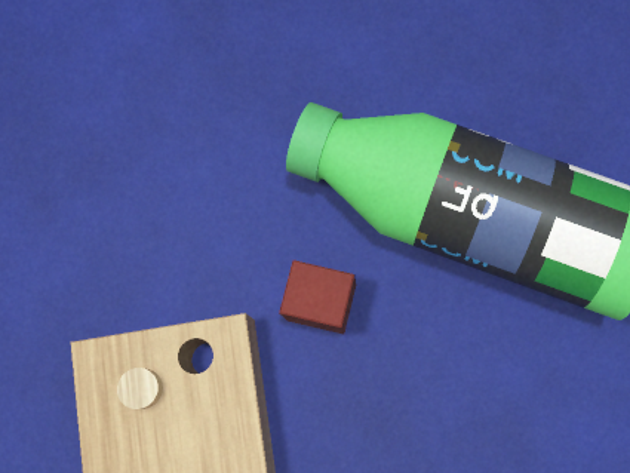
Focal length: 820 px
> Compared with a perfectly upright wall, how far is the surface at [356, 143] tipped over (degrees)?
65
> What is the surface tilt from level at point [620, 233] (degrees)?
2
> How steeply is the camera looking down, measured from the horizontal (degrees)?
78
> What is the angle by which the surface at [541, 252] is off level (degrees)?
39
